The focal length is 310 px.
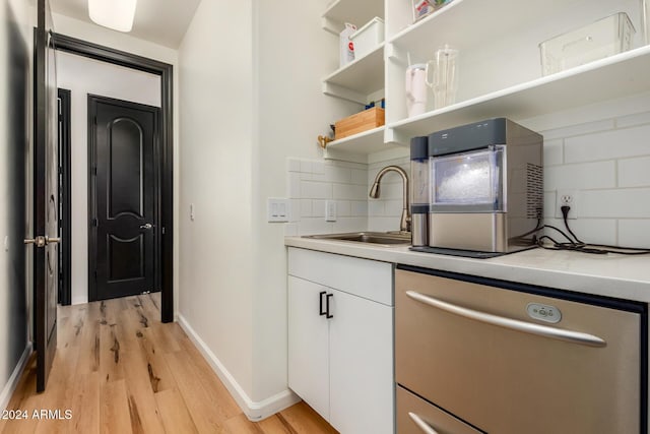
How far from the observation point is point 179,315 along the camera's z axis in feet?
9.25

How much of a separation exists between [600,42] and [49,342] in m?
2.98

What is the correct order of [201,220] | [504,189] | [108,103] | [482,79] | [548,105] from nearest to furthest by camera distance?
[504,189]
[548,105]
[482,79]
[201,220]
[108,103]

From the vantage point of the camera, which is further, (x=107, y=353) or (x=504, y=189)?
(x=107, y=353)

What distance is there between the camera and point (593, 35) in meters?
0.91

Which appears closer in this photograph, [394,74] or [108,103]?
[394,74]

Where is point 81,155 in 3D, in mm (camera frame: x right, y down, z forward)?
(-2722, -693, 3434)

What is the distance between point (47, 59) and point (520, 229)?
2.68m

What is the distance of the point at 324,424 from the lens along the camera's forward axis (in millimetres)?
1476

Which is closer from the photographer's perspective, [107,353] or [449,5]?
[449,5]

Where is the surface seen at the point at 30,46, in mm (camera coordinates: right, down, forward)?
(-2075, -1204, 2166)

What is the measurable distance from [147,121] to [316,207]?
3242 mm

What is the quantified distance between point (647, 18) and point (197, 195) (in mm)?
2431

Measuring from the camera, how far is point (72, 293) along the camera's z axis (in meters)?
3.39

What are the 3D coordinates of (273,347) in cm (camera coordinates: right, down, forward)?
(-26, 67, 158)

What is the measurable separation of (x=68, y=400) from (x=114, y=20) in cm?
236

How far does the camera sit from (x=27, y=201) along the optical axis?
6.95 ft

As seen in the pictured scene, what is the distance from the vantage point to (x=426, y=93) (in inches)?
50.9

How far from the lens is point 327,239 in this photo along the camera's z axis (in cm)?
151

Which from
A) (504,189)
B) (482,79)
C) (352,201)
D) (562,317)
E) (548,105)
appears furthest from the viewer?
(352,201)

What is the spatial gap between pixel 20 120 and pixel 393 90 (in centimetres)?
233

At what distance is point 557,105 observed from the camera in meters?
1.09

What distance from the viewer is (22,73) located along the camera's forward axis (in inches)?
79.7
